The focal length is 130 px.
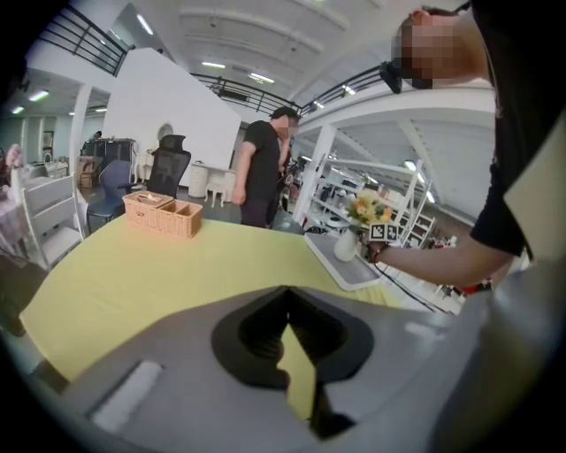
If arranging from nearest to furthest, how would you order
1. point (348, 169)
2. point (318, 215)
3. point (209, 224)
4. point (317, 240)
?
point (209, 224) → point (317, 240) → point (348, 169) → point (318, 215)

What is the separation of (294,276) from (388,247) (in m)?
0.34

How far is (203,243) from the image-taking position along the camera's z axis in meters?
0.44

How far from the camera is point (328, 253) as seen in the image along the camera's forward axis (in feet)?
2.09

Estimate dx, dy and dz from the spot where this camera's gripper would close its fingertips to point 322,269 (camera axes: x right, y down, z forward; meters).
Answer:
(0.147, 0.141, 0.412)

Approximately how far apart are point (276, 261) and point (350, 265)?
0.36m

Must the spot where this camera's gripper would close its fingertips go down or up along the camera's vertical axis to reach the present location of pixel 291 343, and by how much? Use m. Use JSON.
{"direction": "down", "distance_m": 0.206}

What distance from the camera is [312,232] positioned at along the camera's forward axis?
197.6 cm

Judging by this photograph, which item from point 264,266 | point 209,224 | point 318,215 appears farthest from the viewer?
point 318,215

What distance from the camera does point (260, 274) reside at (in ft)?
1.31

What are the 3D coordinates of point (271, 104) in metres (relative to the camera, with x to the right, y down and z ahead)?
(-0.464, -4.295, 3.938)

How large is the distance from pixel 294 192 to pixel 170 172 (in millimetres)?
5490

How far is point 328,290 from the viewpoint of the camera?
415 millimetres

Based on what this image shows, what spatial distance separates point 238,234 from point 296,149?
19.436ft

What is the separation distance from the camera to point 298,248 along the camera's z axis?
628 mm

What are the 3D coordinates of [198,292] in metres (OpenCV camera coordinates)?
(-0.209, 0.171, 0.270)

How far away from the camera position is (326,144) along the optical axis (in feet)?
8.58

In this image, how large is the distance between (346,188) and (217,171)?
2777mm

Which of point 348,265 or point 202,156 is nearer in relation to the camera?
point 348,265

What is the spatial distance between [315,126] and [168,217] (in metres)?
3.67

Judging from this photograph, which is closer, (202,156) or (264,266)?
(264,266)

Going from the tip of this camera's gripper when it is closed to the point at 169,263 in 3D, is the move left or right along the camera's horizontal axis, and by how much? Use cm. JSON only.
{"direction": "left", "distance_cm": 33.6}

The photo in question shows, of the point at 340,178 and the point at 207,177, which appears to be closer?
the point at 340,178

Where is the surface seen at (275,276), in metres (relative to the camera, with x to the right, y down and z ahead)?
(-0.030, 0.176, 0.414)

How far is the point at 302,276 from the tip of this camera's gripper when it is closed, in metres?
0.37

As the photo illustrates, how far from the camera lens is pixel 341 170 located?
213.8 cm

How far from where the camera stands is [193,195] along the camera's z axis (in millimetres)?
2611
